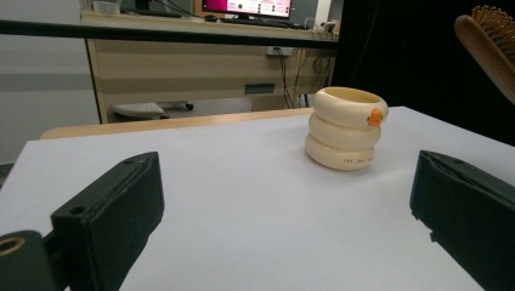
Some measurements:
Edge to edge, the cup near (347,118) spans 96mm.
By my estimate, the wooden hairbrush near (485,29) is 291mm from the camera.
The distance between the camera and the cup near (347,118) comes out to 332mm.
